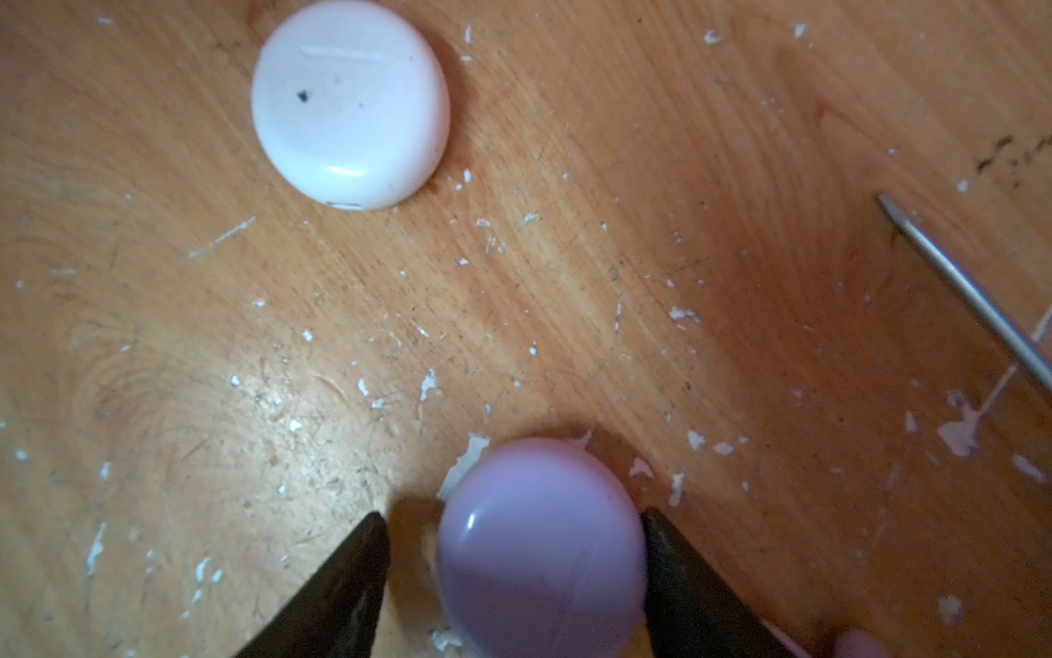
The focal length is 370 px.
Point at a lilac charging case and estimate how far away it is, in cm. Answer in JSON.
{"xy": [542, 551], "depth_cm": 8.1}
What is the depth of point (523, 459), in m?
0.08
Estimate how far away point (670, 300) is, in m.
0.11
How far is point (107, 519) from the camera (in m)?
0.10
